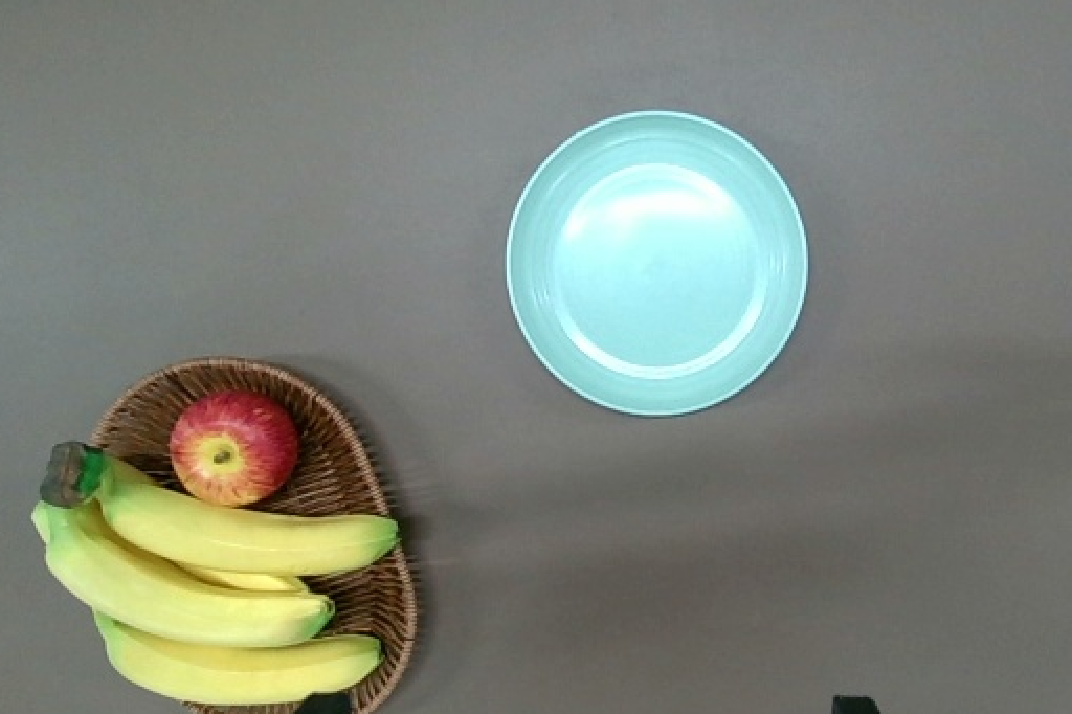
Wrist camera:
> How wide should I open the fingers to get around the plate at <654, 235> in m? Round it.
0.20 metres.
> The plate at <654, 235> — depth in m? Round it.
0.55 metres.
